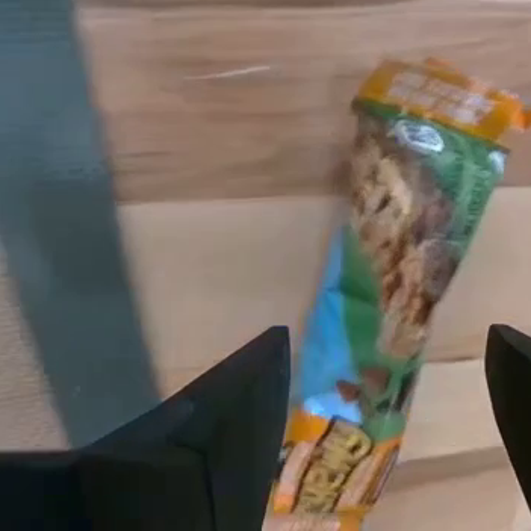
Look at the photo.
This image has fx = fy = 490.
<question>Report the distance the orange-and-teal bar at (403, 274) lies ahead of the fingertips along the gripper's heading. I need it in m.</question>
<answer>0.007 meters from the fingertips.</answer>
